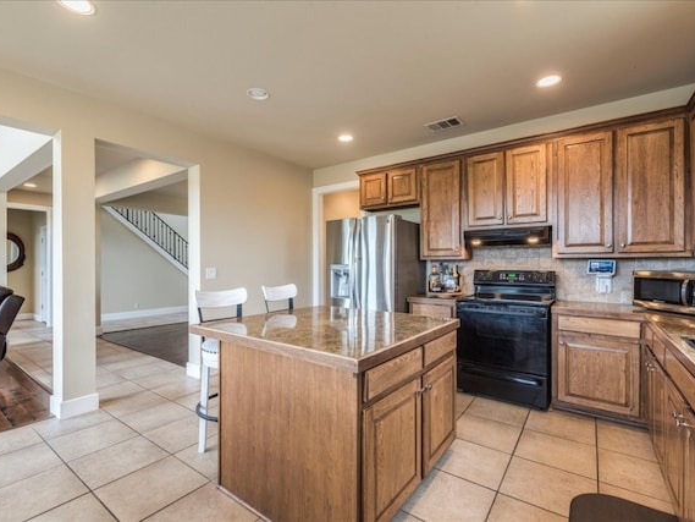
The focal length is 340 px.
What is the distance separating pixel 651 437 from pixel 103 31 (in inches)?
171

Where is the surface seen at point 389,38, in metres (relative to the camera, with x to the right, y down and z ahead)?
(0.25, -1.38, 2.15)

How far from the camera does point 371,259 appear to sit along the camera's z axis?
383 centimetres

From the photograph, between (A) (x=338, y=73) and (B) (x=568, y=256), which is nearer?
(A) (x=338, y=73)

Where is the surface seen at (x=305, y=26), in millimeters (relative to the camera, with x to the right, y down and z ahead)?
(-249, -1387, 2023)

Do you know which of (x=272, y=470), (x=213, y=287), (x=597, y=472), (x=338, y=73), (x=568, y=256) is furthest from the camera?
(x=213, y=287)

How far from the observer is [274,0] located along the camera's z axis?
5.93 feet

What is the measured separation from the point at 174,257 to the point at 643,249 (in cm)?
892

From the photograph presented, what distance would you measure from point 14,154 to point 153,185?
1.48 m

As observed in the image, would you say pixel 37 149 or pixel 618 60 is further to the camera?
pixel 37 149

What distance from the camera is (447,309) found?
11.3 feet

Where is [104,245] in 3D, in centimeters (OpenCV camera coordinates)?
(-533, -35, 732)

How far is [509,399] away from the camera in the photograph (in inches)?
121

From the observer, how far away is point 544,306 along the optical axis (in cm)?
293

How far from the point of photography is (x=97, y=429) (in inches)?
99.1

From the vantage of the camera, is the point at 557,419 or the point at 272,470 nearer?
the point at 272,470

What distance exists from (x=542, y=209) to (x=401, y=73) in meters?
1.75

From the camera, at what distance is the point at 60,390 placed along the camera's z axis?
2690mm

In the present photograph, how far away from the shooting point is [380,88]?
2772mm

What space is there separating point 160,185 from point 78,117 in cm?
189

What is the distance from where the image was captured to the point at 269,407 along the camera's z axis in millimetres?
1591

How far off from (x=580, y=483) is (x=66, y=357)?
12.1ft

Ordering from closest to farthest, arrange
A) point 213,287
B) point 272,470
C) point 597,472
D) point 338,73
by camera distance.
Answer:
point 272,470, point 597,472, point 338,73, point 213,287
